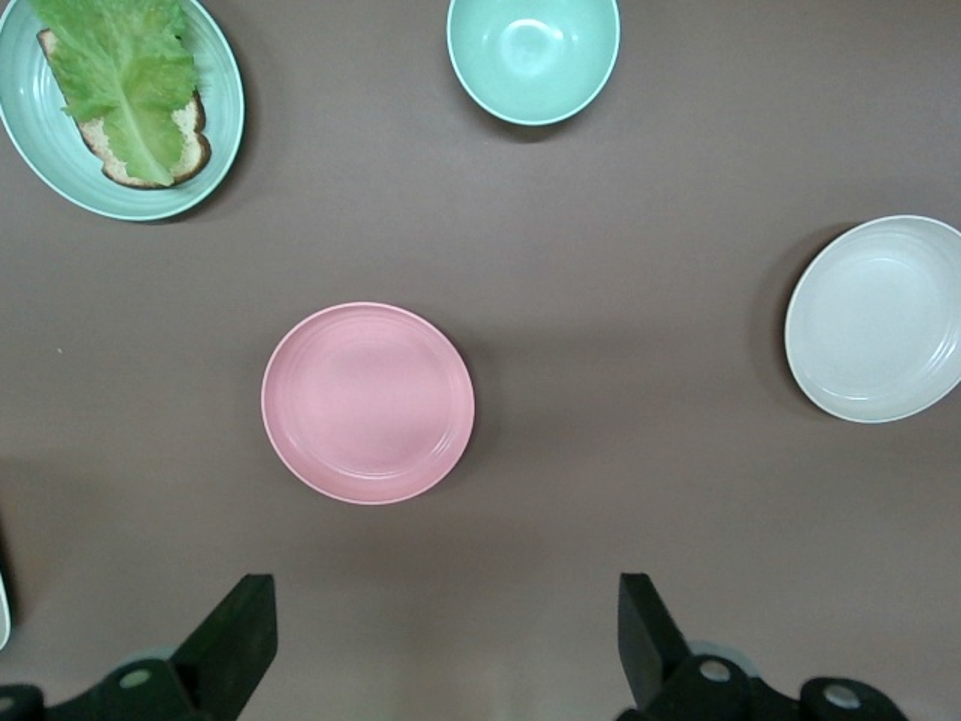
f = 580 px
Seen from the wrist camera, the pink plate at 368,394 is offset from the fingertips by 10.3cm left.
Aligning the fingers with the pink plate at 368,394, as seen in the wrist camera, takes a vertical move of 0.1cm up.
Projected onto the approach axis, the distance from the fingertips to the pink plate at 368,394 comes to 39.9cm.
